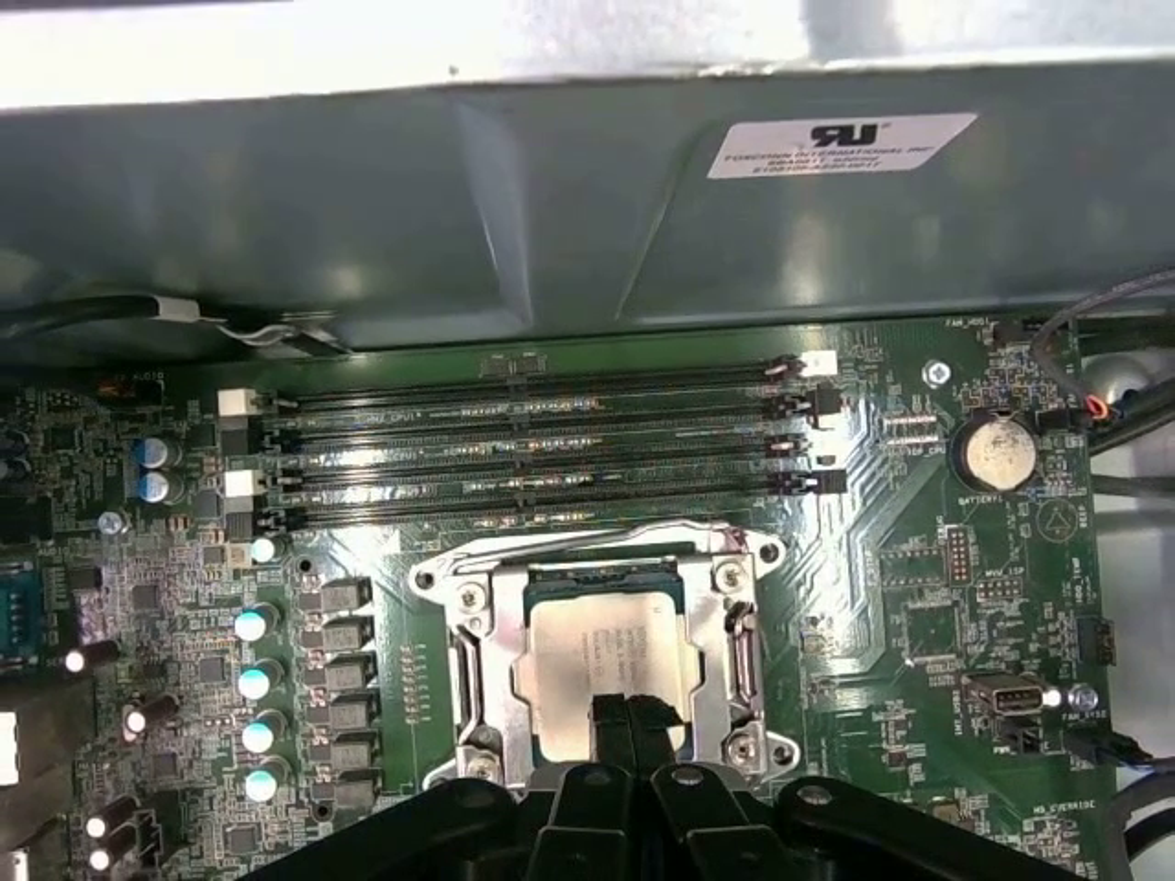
Width-wise, the round coin battery comes in at 2.3 cm.
The estimated depth of the round coin battery from the camera is 19.9 cm.
The cpu cover is at a depth of 19.5 cm.
